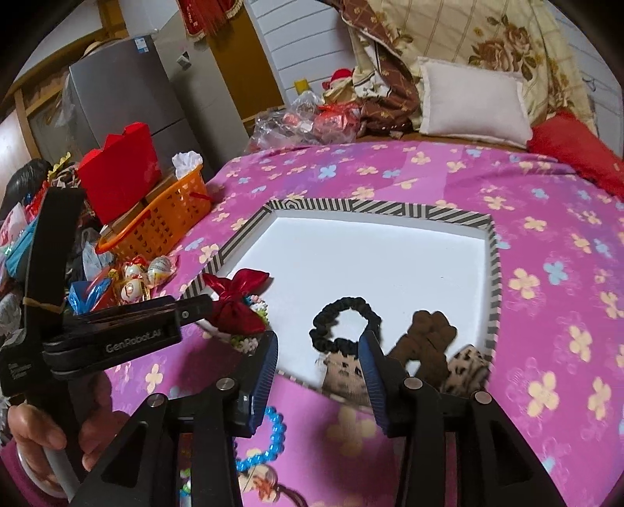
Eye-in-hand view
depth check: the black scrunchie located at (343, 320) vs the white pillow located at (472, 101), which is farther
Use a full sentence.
Measured from the camera, the farther of the black scrunchie located at (343, 320) and the white pillow located at (472, 101) is the white pillow.
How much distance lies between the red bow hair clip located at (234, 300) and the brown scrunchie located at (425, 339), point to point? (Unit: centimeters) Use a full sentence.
From the red bow hair clip located at (234, 300) to the brown scrunchie located at (425, 339) it is 19.2 centimetres.
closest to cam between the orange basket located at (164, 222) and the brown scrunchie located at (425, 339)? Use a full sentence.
Comparing the orange basket located at (164, 222) and the brown scrunchie located at (425, 339), the smaller distance from the camera belongs to the brown scrunchie.
